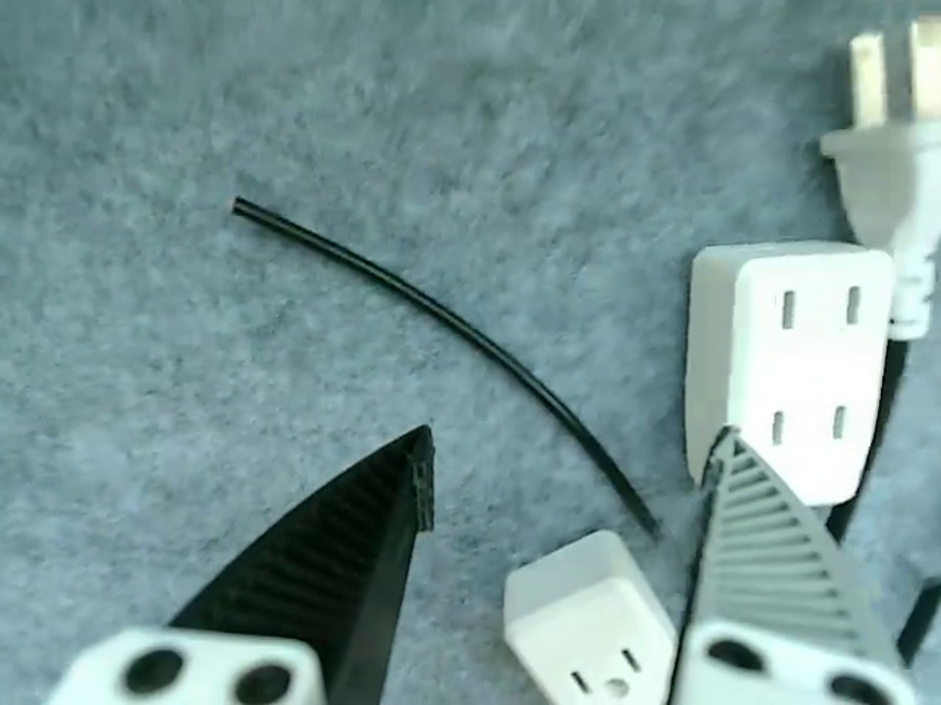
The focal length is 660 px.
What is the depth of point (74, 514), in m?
0.159
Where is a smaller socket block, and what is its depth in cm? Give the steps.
Pixel: (590, 623)
Opposite edges: (530, 673), (655, 596)
Size in pixels = sqrt((655 - 530)^2 + (673 - 596)^2) = 147 px
True size ≈ 3.2 cm
Distance from the camera = focal length * true size / size in pixels = 660 * 3.2 / 147 = 14.4 cm
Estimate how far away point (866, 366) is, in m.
0.131
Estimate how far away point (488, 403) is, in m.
0.147
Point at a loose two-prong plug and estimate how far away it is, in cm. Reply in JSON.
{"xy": [884, 132], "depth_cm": 12.6}
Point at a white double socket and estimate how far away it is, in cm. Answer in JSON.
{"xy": [785, 354], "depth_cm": 12.9}
